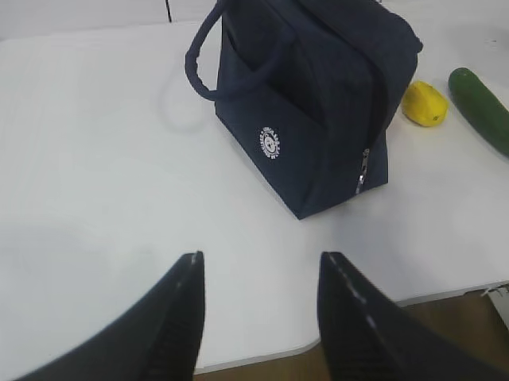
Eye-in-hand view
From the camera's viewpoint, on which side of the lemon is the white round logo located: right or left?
Left.
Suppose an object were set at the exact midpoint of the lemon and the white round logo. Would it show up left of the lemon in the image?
Yes.
